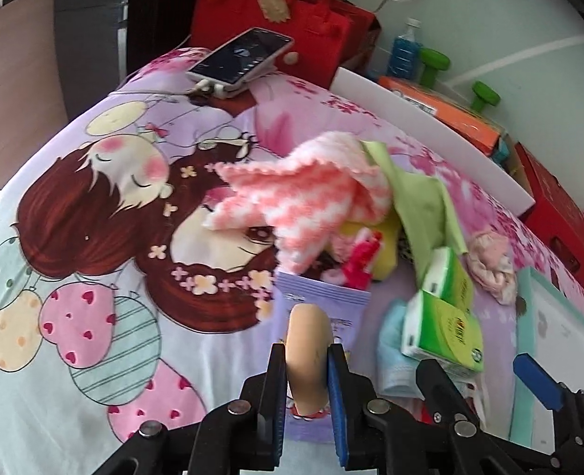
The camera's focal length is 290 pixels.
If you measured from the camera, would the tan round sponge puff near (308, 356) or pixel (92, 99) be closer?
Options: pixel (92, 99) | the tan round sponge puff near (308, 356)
the tan round sponge puff near (308, 356)
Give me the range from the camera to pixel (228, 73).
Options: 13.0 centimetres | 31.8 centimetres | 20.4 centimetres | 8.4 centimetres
31.8 centimetres
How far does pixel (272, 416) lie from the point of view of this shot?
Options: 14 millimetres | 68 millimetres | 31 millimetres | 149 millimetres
68 millimetres
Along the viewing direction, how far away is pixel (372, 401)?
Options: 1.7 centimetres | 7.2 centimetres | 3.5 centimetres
7.2 centimetres
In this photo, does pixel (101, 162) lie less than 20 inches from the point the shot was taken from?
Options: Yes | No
Yes
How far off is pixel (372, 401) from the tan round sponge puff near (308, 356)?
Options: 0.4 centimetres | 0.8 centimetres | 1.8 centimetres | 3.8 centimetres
3.8 centimetres
